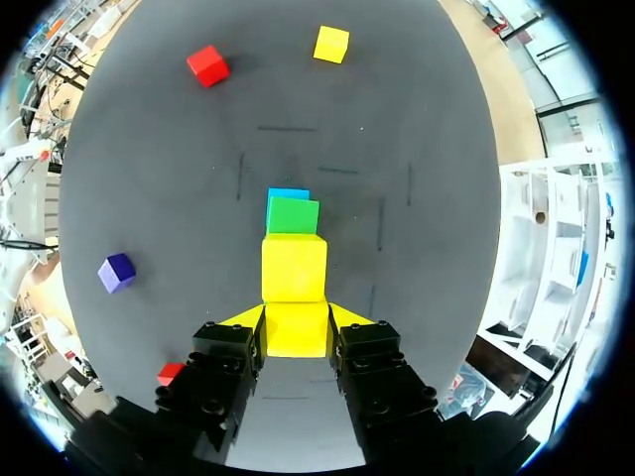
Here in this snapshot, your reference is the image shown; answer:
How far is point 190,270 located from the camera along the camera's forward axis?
0.17m

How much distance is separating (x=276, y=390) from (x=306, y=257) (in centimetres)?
20.9

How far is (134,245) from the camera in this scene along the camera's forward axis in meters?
0.17

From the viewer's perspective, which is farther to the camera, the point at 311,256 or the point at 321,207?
the point at 321,207

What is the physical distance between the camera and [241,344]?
0.07 meters

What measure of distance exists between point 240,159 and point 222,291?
0.12m

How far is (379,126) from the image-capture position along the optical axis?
17.6 centimetres

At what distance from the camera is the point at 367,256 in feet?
0.61

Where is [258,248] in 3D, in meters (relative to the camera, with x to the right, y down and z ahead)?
(-0.040, 0.014, 0.178)

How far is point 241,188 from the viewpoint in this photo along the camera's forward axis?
6.81 inches

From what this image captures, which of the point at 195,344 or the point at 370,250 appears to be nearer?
the point at 195,344

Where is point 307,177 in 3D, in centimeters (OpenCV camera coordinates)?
(0.2, -4.7, 17.6)

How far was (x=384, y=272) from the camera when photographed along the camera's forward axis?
18.7cm

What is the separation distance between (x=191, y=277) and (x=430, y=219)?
0.790 feet

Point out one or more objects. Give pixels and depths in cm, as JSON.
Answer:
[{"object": "placed yellow cube", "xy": [295, 266], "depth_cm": 8.6}]

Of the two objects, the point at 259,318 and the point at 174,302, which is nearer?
the point at 259,318

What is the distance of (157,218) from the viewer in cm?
16.9

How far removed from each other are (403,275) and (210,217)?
0.19 m
